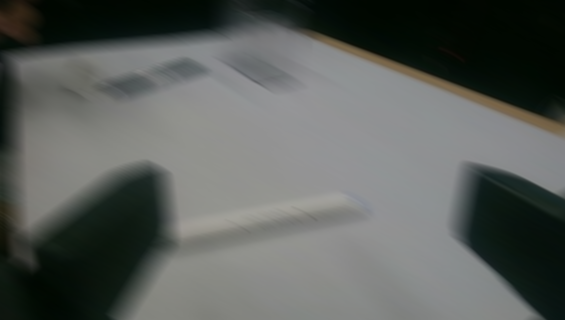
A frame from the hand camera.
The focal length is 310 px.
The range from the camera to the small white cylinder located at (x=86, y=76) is 0.358 meters.
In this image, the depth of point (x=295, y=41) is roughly 0.404 meters.
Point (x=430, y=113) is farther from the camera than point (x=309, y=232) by 0.172 meters.
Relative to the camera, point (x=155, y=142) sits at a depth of 0.294 meters.
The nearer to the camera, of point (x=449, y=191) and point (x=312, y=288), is point (x=312, y=288).
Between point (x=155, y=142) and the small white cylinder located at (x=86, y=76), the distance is 0.152 meters.
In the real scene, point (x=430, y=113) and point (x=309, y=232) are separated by 0.263 meters, point to point.
